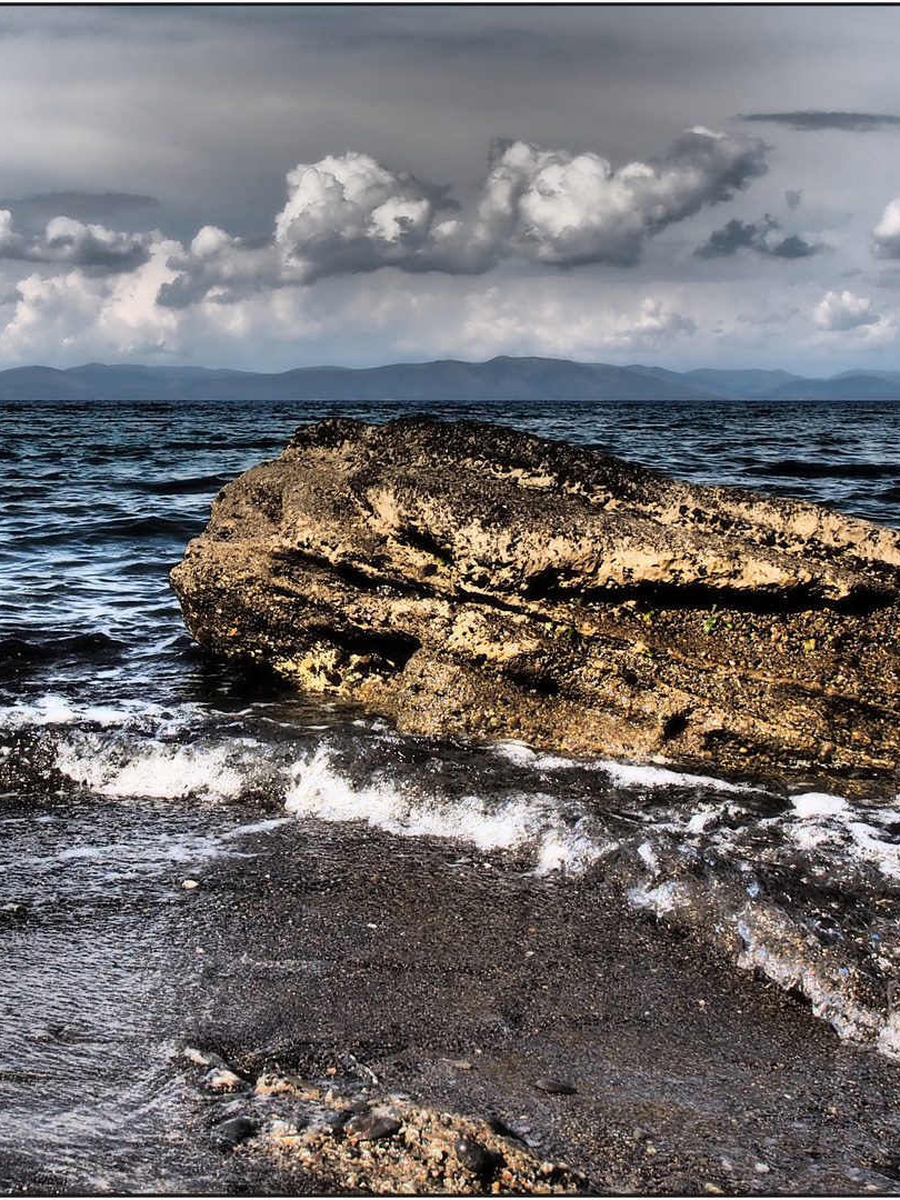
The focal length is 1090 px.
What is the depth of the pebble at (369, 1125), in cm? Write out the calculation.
Endpoints: (344, 1129), (401, 1124)
Physical size ≈ 14.2 cm
Size in pixels = √((401 - 344)² + (1129 - 1124)²) = 57 px
Depth = focal length · physical size / size in pixels = 1090 · 14.2 / 57 = 271.5 cm
